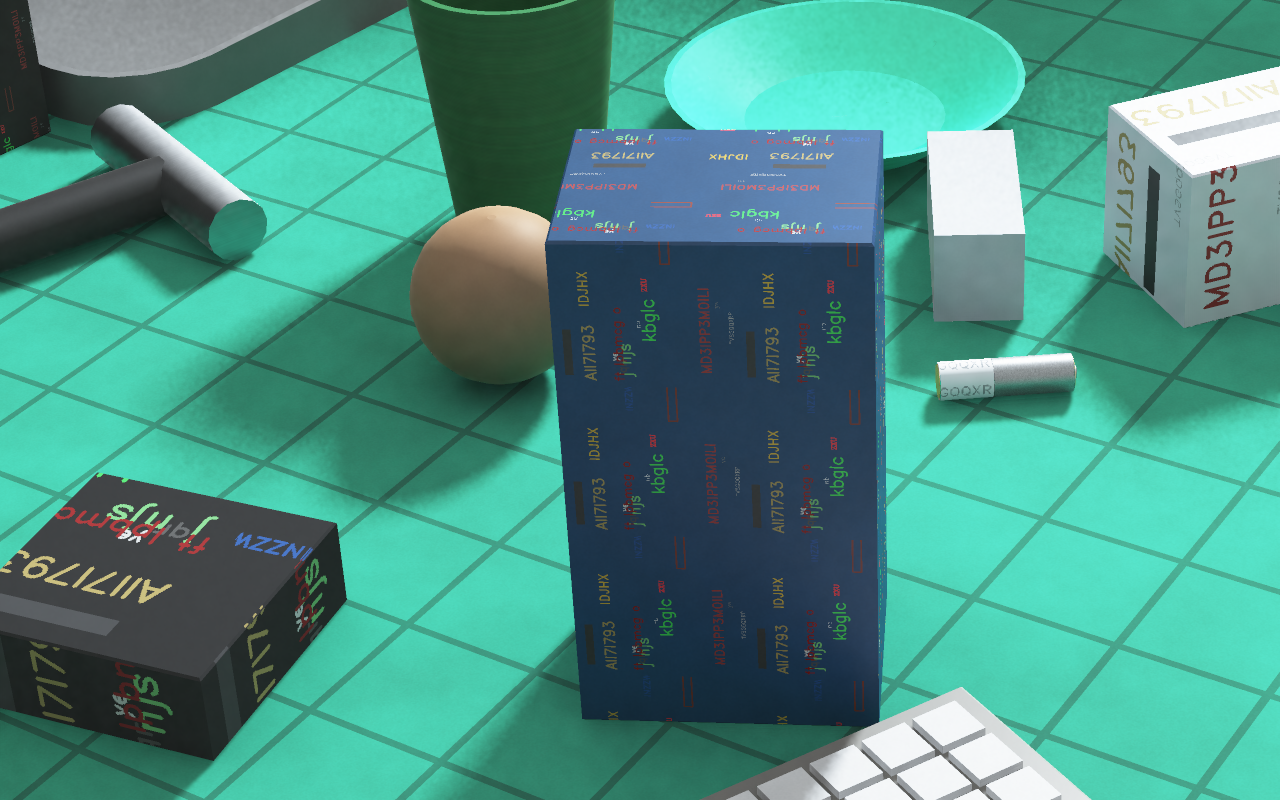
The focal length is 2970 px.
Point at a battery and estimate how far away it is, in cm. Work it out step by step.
Position in the image: (1005, 376)
Edge pixels: (936, 381), (1076, 371)
Size in pixels = sqrt((1076 - 936)^2 + (381 - 371)^2) = 140 px
Real size ≈ 5.1 cm
Distance = focal length * real size / size in pixels = 2970 * 5.1 / 140 = 108.2 cm
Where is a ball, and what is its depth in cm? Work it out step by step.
Position in the image: (486, 295)
Edge pixels: (477, 208), (483, 382)
Size in pixels = sqrt((483 - 477)^2 + (382 - 208)^2) = 174 px
Real size ≈ 6.4 cm
Distance = focal length * real size / size in pixels = 2970 * 6.4 / 174 = 109.2 cm
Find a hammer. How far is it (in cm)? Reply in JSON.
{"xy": [133, 197], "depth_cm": 122.5}
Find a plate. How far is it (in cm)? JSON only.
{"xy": [848, 73], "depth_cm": 131.9}
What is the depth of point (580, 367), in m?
0.878
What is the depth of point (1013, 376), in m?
1.089
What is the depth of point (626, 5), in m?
1.399
